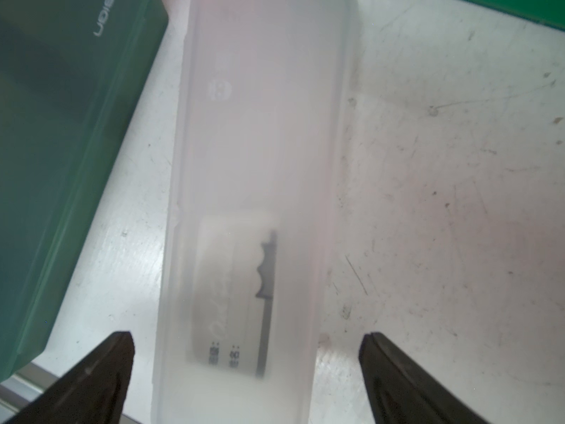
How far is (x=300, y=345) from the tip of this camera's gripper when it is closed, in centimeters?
4.1

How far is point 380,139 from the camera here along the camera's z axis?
128 millimetres

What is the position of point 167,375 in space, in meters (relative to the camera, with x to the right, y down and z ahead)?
(-0.062, 0.083, 0.122)

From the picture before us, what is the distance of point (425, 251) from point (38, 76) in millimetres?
202

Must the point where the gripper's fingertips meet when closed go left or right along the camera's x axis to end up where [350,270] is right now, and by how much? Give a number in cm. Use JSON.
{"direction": "right", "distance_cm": 4.5}

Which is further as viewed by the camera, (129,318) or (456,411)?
(129,318)

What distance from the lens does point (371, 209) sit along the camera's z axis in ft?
0.421

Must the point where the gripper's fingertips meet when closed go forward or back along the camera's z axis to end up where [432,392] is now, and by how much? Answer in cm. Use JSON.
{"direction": "back", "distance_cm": 2.6}

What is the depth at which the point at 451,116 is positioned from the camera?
0.425 feet

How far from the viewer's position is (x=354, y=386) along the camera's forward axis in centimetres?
13.0

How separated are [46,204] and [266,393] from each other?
141 millimetres

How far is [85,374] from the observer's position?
0.210ft

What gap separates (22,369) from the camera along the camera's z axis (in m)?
0.119

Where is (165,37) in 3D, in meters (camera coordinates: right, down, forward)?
(-0.062, -0.086, 0.119)

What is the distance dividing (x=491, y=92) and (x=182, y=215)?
0.544 feet

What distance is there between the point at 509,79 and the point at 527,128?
0.080 feet

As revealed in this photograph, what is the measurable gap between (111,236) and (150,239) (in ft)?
0.072

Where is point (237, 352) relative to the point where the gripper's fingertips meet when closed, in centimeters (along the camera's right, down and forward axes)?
(-1.3, 1.9, 3.0)

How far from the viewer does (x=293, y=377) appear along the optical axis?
12.8 cm

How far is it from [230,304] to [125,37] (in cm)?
13.0

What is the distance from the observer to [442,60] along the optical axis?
0.422ft

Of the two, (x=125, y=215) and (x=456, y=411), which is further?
(x=125, y=215)

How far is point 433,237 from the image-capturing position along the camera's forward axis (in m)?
0.130

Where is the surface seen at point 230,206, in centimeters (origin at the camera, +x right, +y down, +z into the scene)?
(-2.8, -0.3, 12.3)
